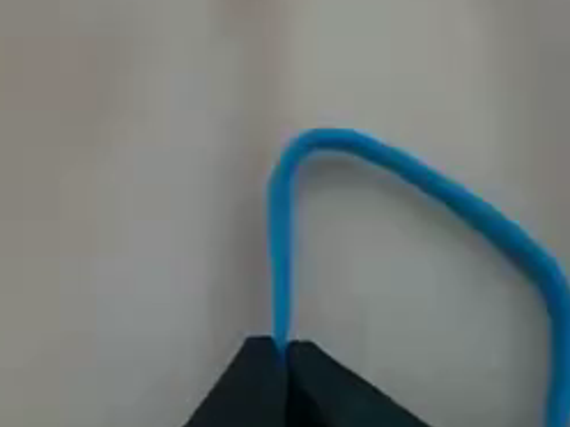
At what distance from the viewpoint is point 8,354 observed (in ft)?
0.369

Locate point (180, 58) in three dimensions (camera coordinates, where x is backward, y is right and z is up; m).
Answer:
(-0.132, -0.019, 0.027)

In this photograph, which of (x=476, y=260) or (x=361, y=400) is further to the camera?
(x=476, y=260)

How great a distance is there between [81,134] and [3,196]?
0.017 metres

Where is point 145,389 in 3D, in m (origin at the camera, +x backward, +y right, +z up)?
(-0.111, -0.021, -0.027)

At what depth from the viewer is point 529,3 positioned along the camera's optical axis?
0.136m

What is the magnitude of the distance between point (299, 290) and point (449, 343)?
0.024 meters

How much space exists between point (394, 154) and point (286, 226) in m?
0.021

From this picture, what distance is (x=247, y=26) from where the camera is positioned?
0.440 ft

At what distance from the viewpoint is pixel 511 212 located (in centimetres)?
12.2

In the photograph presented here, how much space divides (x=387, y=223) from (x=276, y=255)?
1.9 centimetres

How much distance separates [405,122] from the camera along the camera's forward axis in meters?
0.128

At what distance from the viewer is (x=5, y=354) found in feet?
0.369

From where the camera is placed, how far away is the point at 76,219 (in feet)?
0.396

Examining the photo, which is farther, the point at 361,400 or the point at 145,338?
the point at 145,338

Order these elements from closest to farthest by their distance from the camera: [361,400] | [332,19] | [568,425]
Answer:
1. [361,400]
2. [568,425]
3. [332,19]

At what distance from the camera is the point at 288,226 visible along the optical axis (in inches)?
4.72
